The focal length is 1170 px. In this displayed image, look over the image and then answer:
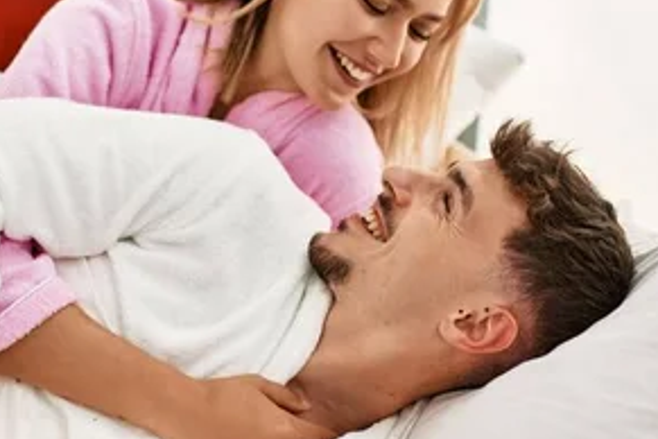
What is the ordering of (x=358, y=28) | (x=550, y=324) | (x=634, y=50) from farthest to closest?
(x=634, y=50) > (x=358, y=28) > (x=550, y=324)

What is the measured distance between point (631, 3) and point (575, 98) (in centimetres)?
20

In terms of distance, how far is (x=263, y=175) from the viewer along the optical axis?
112cm

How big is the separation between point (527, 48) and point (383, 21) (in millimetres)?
720

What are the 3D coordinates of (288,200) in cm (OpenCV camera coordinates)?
(-4, -2, 114)

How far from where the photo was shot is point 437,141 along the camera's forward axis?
1.68 metres

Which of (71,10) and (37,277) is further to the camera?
(71,10)

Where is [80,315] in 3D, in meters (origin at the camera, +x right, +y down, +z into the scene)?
(-0.22, 0.09, 1.03)

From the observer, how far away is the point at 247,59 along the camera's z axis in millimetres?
1510

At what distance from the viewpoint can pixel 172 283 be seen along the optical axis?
1088 mm

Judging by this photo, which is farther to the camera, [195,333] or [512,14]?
[512,14]

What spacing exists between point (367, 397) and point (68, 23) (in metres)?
0.63

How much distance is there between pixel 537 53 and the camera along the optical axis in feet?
6.58

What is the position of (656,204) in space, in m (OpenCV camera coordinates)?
(0.44, -0.02, 1.60)

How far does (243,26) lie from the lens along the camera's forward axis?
150 cm

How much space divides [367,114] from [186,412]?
0.73m

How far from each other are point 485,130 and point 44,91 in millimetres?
933

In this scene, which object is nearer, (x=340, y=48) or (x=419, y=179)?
(x=419, y=179)

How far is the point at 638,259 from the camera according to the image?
108cm

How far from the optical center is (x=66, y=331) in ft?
3.32

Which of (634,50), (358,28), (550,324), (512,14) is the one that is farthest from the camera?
(512,14)

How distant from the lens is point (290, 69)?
148 cm

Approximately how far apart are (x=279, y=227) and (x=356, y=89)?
0.42 m
